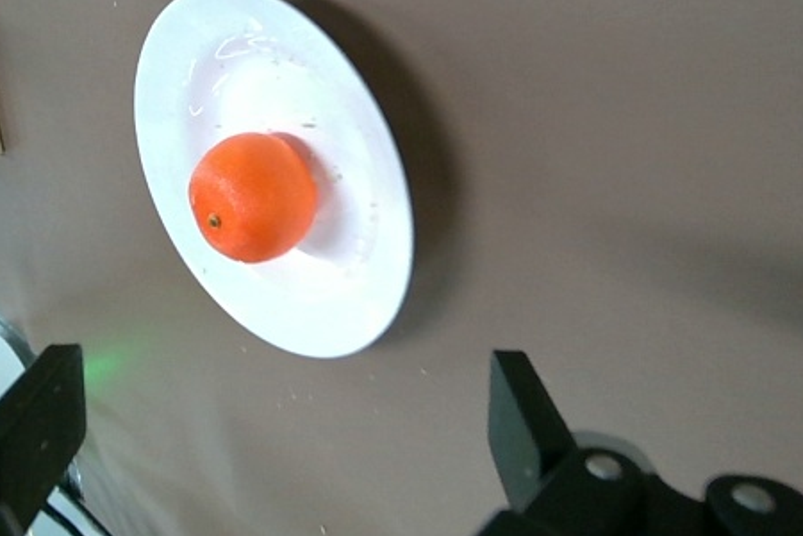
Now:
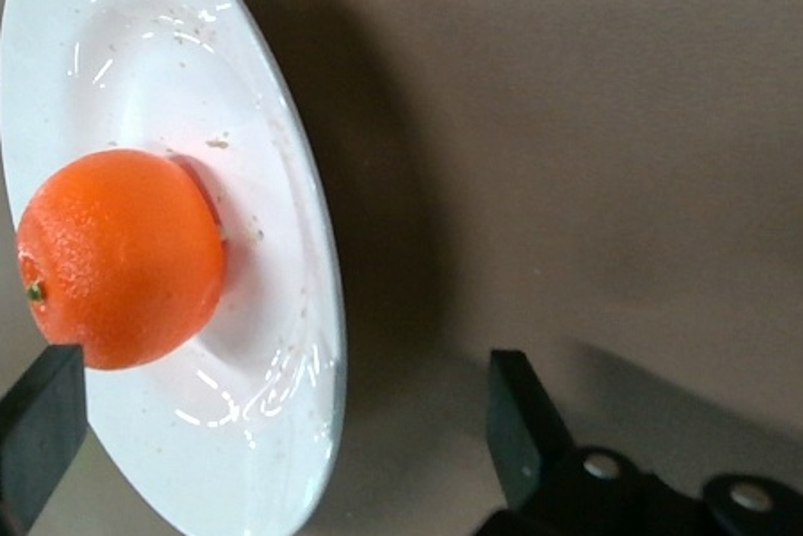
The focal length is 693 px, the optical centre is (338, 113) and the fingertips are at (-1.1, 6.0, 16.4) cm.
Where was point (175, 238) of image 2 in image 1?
[294, 183]
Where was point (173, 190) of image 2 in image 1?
[286, 155]
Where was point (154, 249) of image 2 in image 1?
[286, 190]
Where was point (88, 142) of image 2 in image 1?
[204, 127]
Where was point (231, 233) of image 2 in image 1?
[318, 177]
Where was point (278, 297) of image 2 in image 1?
[352, 212]
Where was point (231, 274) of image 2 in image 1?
[319, 201]
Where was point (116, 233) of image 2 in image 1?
[265, 183]
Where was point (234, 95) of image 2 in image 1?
[320, 97]
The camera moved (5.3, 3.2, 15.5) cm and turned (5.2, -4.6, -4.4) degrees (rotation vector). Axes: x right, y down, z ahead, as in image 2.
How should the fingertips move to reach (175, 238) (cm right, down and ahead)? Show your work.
In image 1: (294, 183)
Lens distortion: small
Without the rotation = (294, 183) rotated by (-5.2, 4.6, 4.4) degrees = (342, 246)
Shift in x = 342 - 175 = 167 px
Pixels from centre = 342 - 338 = 4 px
Depth = (focal length · move right - pixels from centre · move ahead) / shift = (693 · 5.3 - 4 · 15.5) / 167 = (3672.9 - 62) / 167 = 3610.9 / 167 = 21.6 cm
Right of the camera = (x - centre x) · depth / focal length = (175 - 338) · 21.6 / 693 = -5.1 cm
Down from the camera = (y - centre y) · depth / focal length = (238 - 113) · 21.6 / 693 = 3.9 cm
From the fingertips = (right, down, depth) - fingertips = (-5.1, 3.9, 21.6) - (-1.1, 6.0, 16.4) = (-4.0, -2.1, 5.2) cm
Would the fingertips close on that exact spot? no
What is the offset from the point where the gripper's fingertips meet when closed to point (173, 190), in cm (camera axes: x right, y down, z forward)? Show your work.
In image 1: (286, 155)
Lens distortion: small
Without the rotation = (286, 155) rotated by (-5.2, 4.6, 4.4) degrees = (336, 216)
Shift in x = 336 - 173 = 163 px
Pixels from centre = 336 - 338 = -2 px
Depth = (focal length · move right - pixels from centre · move ahead) / shift = (693 · 5.3 - (-2) · 15.5) / 163 = (3672.9 - (-31)) / 163 = 3703.9 / 163 = 22.7 cm
Right of the camera = (x - centre x) · depth / focal length = (173 - 338) · 22.7 / 693 = -5.4 cm
Down from the camera = (y - centre y) · depth / focal length = (190 - 113) · 22.7 / 693 = 2.5 cm
From the fingertips = (right, down, depth) - fingertips = (-5.4, 2.5, 22.7) - (-1.1, 6.0, 16.4) = (-4.3, -3.5, 6.3) cm
Would the fingertips close on that exact spot? no
